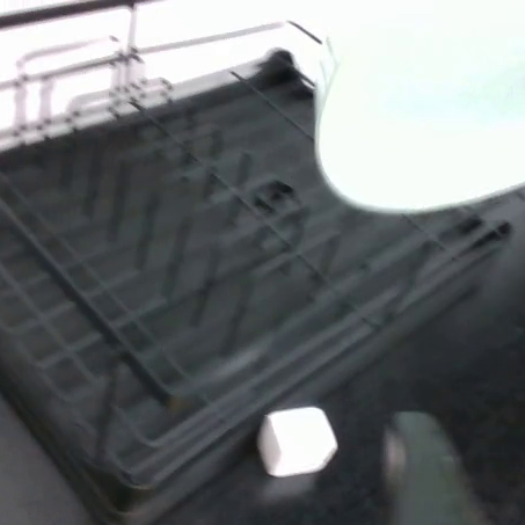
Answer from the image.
(1) On the image's horizontal axis, does the white cube at (296,440) fall left or right of the rack at (154,272)?
Solution: right
(2) Which direction on screen, down or up, brings the rack at (154,272) to the white cube at (296,440)?
Solution: down
(3) Is the white cube at (296,440) more than 12 centimeters in width?
Solution: no
